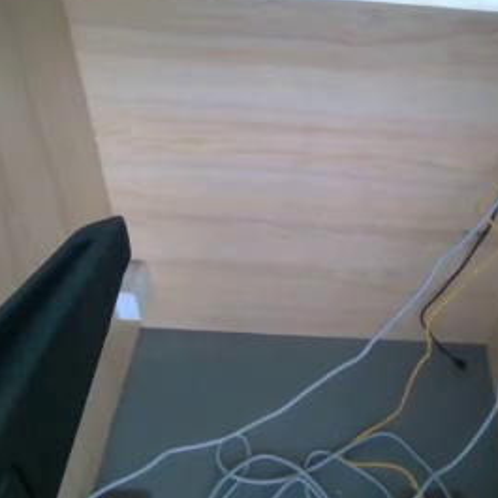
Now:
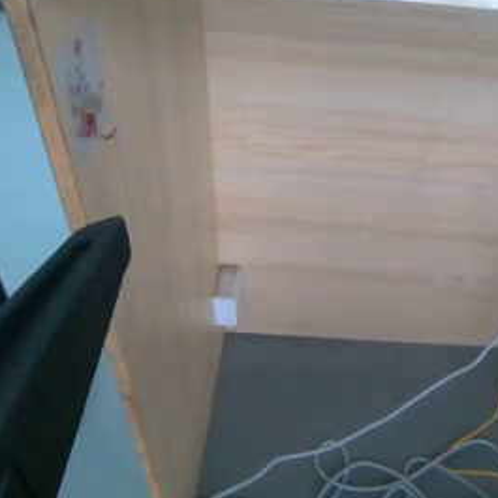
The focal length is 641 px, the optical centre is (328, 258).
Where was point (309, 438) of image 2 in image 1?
[213, 431]
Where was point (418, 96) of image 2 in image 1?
[289, 89]
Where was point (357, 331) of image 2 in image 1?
[271, 325]
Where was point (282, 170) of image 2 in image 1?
[168, 163]
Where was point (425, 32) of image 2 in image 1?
[285, 25]
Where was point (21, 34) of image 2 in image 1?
out of view
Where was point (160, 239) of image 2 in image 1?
out of view
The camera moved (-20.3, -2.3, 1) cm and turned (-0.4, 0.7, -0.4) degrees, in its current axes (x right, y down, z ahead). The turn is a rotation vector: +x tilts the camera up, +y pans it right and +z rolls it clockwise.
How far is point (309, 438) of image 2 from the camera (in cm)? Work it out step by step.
Match in image 1: (213, 431)
Lens distortion: small
Corrected for the turn = (213, 431) rotated by (0.4, -0.7, 0.4) degrees = (204, 426)
Disparity in x = 204 - 309 = -105 px
Pixels from centre = 204 - 328 = -124 px
Depth = (focal length × move right - pixels from centre × move ahead) / disparity = (641 × (-20.3) - (-124) × 1) / (-105) = (-13012.3 - (-124)) / (-105) = -12888.3 / (-105) = 122.7 cm
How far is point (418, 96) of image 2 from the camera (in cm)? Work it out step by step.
Match in image 1: (289, 89)
Lens distortion: small
Corrected for the turn = (289, 89) rotated by (0.4, -0.7, 0.4) degrees = (282, 84)
Disparity in x = 282 - 418 = -136 px
Pixels from centre = 282 - 328 = -46 px
Depth = (focal length × move right - pixels from centre × move ahead) / disparity = (641 × (-20.3) - (-46) × 1) / (-136) = (-13012.3 - (-46)) / (-136) = -12966.3 / (-136) = 95.3 cm
